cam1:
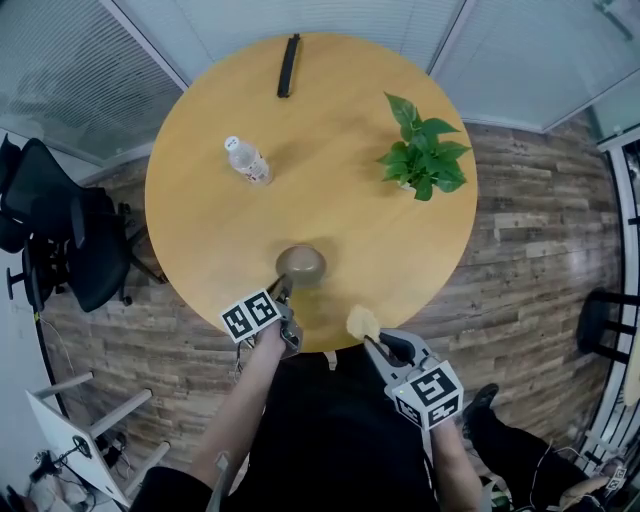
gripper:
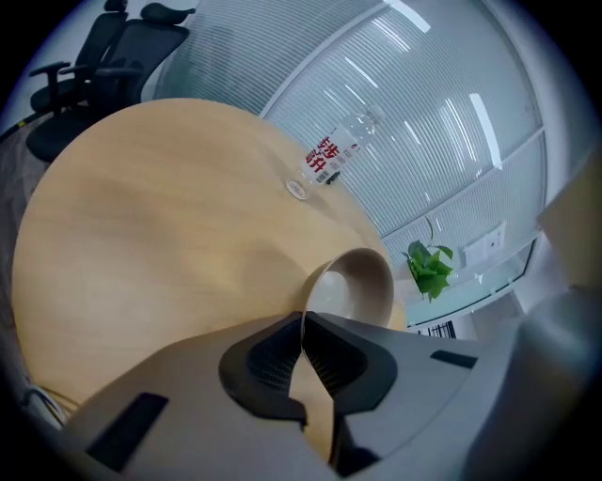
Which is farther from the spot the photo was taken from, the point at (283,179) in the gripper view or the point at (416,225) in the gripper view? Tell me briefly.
The point at (416,225) in the gripper view.

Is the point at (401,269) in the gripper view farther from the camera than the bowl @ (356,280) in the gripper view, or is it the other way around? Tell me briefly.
Looks like the point at (401,269) in the gripper view.

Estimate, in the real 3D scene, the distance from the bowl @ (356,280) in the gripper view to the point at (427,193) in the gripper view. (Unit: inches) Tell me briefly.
It comes to 36.9 in.

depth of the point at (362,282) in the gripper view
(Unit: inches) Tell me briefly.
Roughly 5.9 in.

